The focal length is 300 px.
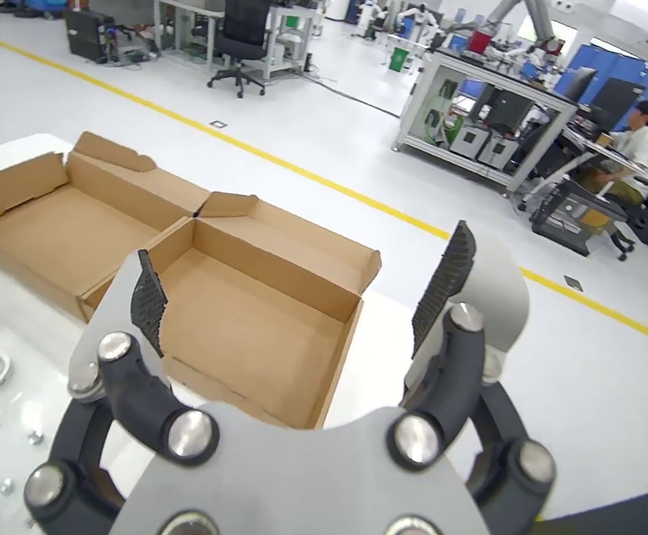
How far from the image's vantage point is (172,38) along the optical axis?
3.674 metres

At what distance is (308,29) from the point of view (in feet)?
12.688

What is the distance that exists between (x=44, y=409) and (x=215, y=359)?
0.624 ft

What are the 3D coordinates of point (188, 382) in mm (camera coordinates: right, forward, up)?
(-163, 357, -136)

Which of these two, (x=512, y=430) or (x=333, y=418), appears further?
(x=333, y=418)

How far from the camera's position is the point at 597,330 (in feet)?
6.303

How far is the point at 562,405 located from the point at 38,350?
6.380 feet

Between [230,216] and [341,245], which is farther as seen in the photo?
[341,245]

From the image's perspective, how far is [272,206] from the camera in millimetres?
734

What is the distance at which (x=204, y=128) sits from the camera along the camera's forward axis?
2.358 metres

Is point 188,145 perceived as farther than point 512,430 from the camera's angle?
Yes

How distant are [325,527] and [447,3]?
21.819 ft

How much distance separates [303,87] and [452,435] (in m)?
4.442

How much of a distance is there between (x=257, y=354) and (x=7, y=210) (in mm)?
518

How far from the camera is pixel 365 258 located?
2.293ft

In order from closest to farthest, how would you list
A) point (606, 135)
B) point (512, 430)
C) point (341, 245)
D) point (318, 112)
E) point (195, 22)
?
point (512, 430) < point (341, 245) < point (606, 135) < point (318, 112) < point (195, 22)

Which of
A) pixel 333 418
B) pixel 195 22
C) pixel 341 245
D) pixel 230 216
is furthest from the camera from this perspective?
pixel 195 22

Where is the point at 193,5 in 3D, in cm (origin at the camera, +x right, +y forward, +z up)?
(-154.2, 300.4, 303.4)

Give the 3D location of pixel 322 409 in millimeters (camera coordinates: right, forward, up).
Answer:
(-6, 346, -157)

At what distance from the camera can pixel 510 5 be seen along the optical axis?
2.415 m

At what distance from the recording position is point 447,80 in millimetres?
2632

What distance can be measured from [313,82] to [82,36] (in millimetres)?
2760

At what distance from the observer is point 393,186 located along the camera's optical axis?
2.501 m
